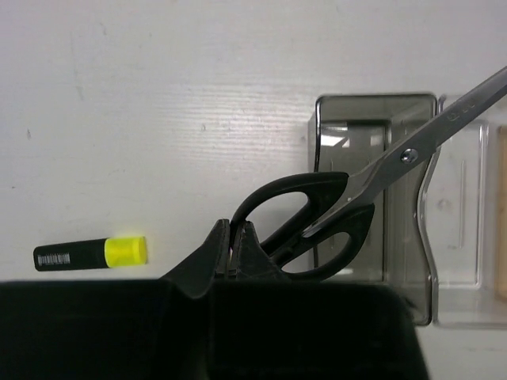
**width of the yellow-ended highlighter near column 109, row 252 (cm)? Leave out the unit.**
2.5

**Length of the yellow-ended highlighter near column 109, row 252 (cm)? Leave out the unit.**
10.5

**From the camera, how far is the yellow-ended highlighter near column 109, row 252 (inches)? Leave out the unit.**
10.8

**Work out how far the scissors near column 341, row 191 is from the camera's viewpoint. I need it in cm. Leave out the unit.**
13.9

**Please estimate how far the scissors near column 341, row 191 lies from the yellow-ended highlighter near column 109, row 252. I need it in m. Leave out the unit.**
0.220

